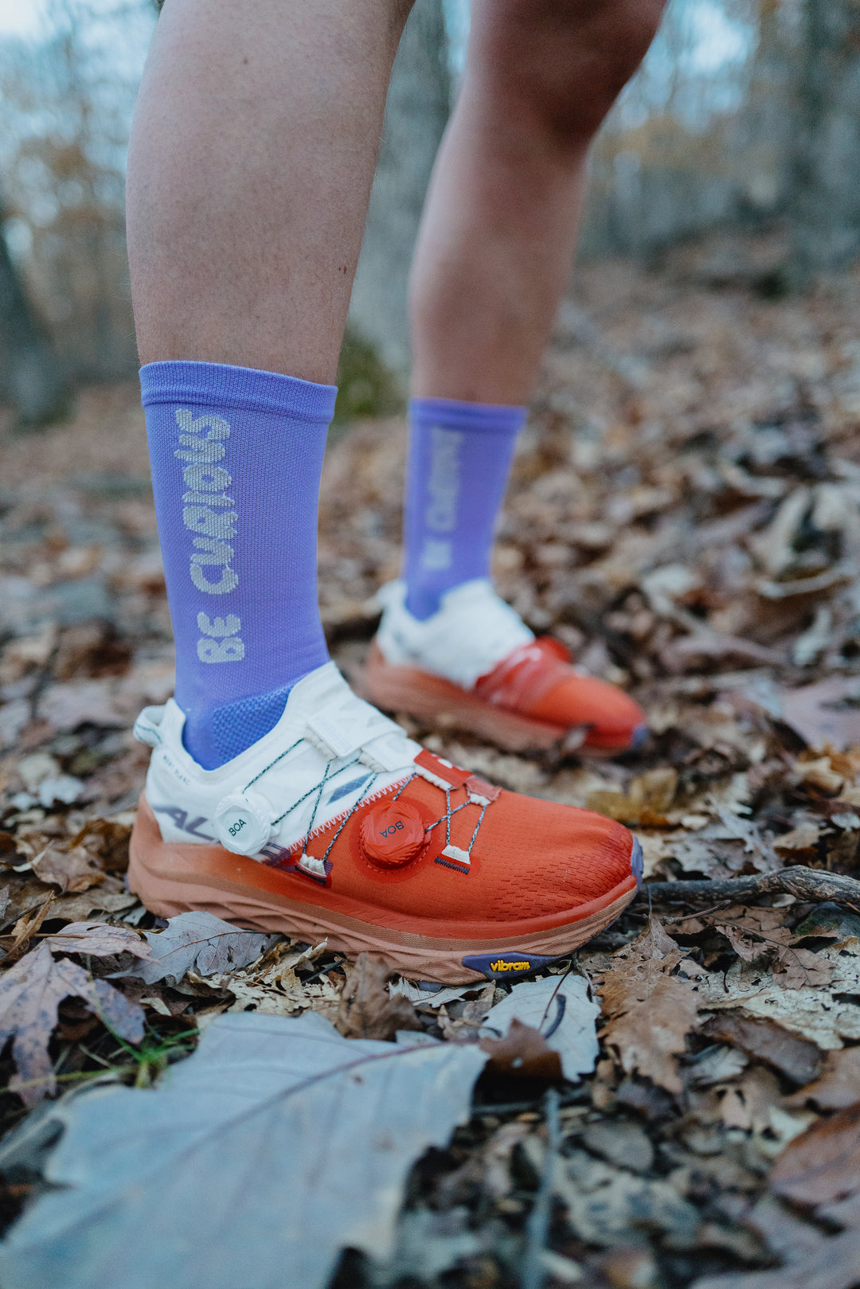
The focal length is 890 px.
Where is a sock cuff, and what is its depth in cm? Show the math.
Location: (236, 389)
Endpoints: (141, 376), (334, 400)
Size in pixels = √((334 − 141)² + (400 − 376)²) = 194 px
Physical size ≈ 9.2 cm
Distance from the camera = focal length × physical size / size in pixels = 890 × 9.2 / 194 = 42.2 cm
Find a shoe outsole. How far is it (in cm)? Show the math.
Location: (348, 932)
Endpoints: (128, 878), (576, 947)
Size in pixels = √((576 − 128)² + (947 − 878)²) = 453 px
Physical size ≈ 24.5 cm
Distance from the camera = focal length × physical size / size in pixels = 890 × 24.5 / 453 = 48.1 cm
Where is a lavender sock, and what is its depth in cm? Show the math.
Location: (237, 540)
Endpoints: (233, 370), (241, 749)
Size in pixels = √((241 − 233)² + (749 − 370)²) = 379 px
Physical size ≈ 19.2 cm
Distance from the camera = focal length × physical size / size in pixels = 890 × 19.2 / 379 = 45.1 cm
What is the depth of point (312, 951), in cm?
47.5
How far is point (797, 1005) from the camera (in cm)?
41.6
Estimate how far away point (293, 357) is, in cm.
43.1
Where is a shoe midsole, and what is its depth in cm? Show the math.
Location: (330, 905)
Endpoints: (133, 859), (628, 901)
Size in pixels = √((628 − 133)² + (901 − 859)²) = 497 px
Physical size ≈ 27.1 cm
Distance from the camera = focal length × physical size / size in pixels = 890 × 27.1 / 497 = 48.5 cm
